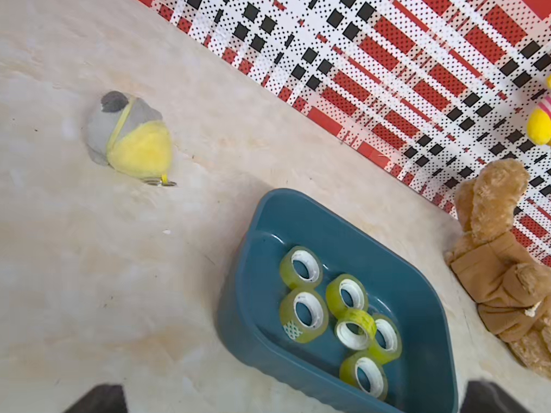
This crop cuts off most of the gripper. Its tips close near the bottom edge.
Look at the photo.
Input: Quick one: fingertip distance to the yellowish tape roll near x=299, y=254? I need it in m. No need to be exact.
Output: 0.31 metres.
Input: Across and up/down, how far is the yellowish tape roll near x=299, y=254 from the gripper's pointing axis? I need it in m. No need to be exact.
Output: Right: 0.01 metres, down: 0.15 metres.
